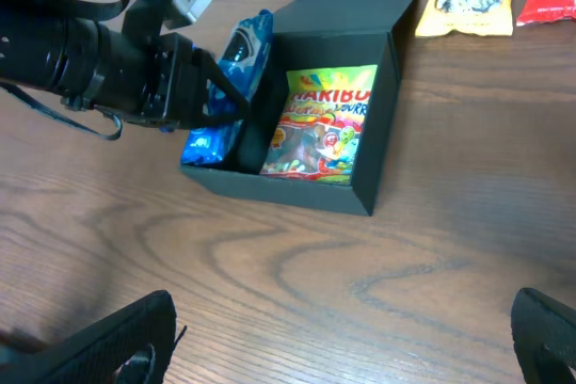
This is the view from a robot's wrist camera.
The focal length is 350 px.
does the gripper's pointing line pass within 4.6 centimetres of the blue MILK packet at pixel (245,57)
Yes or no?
No
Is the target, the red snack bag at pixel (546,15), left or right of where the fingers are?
Right
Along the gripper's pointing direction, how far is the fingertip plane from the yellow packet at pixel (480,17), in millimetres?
Roughly 388 millimetres
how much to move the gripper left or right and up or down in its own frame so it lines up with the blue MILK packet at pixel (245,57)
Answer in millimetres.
Left: 96 millimetres and up: 49 millimetres
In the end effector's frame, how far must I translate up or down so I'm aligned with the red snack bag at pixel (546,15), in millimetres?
Up: 90 millimetres
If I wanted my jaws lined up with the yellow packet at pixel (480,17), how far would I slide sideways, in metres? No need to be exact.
Right: 0.17 metres
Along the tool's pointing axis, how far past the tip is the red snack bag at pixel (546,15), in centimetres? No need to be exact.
Roughly 36 centimetres
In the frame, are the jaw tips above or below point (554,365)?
Above
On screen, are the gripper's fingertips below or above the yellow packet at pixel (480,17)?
Below
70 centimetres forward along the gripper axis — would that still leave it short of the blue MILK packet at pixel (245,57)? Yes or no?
No
